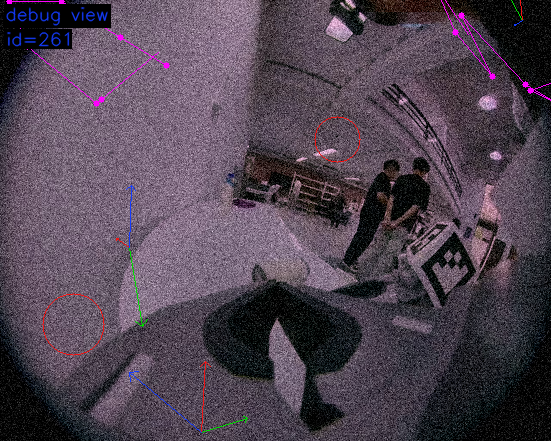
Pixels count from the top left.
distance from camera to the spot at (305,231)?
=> 3.58m
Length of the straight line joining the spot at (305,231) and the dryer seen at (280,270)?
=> 3.48m
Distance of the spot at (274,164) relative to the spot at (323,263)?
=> 5.10m
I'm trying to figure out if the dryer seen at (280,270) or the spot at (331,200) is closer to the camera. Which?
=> the dryer seen at (280,270)
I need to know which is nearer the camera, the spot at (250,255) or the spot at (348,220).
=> the spot at (250,255)
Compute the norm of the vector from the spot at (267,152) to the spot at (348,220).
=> 4.22m
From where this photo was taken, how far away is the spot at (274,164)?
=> 4.99m
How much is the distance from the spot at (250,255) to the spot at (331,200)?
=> 5.19m
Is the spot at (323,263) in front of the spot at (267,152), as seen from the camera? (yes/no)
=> yes
